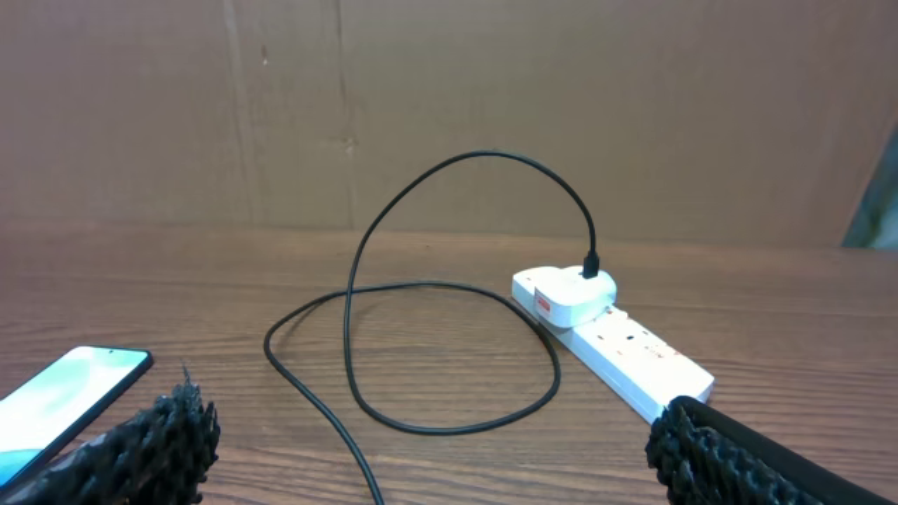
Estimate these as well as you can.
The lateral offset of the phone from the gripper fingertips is 28.6 centimeters left.
